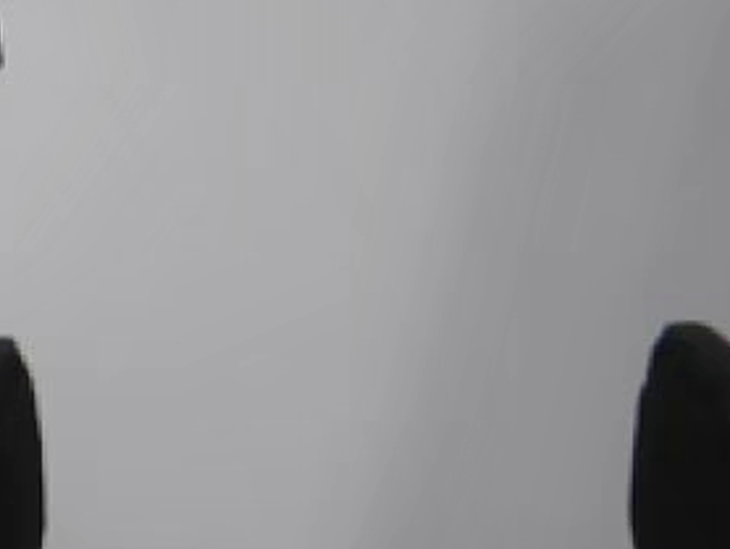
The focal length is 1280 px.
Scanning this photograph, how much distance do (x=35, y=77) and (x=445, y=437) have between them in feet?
0.46

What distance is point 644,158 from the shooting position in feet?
1.08

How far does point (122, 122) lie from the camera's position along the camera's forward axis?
324 mm

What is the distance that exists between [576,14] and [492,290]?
0.242ft

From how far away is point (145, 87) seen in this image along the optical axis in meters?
0.32

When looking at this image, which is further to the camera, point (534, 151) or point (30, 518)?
point (534, 151)

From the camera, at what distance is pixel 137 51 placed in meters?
0.32

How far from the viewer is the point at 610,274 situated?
33.5cm

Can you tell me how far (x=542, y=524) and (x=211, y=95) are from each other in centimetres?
14.3

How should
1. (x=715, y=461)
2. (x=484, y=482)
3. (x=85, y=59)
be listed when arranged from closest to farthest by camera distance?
(x=715, y=461) < (x=85, y=59) < (x=484, y=482)

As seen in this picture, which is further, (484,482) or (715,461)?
(484,482)

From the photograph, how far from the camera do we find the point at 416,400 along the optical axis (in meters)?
0.34

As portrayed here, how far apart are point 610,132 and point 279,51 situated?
0.09 meters

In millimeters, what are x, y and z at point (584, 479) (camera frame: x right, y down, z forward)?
(58, 54, 347)

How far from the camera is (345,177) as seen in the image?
12.94 inches

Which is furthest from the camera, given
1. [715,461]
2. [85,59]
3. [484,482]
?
[484,482]

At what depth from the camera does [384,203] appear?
330 millimetres

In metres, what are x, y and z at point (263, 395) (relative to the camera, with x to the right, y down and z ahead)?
(-0.026, 0.031, 0.341)

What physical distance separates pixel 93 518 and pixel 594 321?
0.14 m

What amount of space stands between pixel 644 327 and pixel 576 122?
57 millimetres

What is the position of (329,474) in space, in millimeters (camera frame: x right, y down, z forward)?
(-9, 52, 346)

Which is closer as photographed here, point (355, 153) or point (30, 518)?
point (30, 518)

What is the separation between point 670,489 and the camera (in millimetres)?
112
